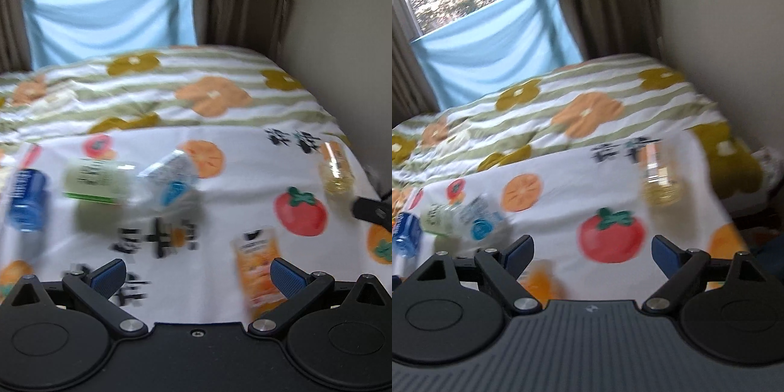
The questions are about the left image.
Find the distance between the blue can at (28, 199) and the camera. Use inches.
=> 10.2
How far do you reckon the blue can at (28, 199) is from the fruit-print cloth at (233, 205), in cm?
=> 30.6
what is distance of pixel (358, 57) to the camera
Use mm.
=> 622
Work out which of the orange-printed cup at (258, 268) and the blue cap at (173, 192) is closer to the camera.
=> orange-printed cup
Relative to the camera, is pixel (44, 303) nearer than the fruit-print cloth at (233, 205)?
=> yep
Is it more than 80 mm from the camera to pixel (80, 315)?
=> nope
